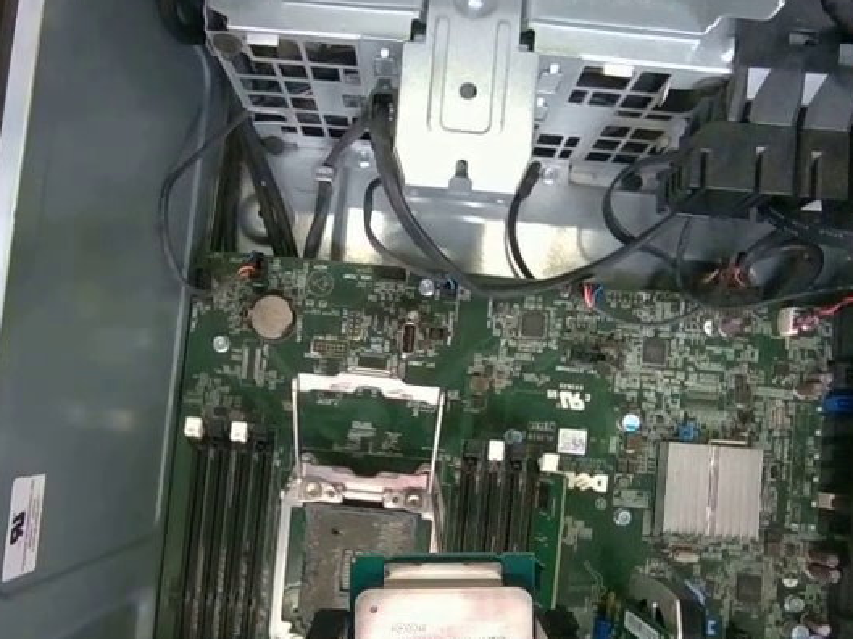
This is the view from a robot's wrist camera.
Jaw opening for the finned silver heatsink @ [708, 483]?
4.7 centimetres.

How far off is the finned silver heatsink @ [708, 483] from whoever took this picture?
28.7 centimetres.

